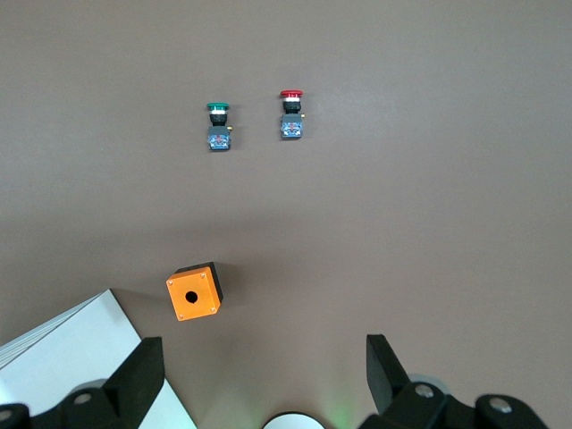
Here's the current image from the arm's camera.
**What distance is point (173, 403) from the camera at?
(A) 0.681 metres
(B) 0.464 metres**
(A)

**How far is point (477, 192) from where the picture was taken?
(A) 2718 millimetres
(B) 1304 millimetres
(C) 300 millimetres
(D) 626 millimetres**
(D)

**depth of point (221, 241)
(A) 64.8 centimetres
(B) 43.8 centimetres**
(A)

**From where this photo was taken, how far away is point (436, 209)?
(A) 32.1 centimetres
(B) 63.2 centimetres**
(B)

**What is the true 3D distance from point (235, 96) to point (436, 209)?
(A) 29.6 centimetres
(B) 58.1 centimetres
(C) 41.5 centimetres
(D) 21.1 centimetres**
(C)

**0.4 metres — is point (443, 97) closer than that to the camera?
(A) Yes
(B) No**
(B)

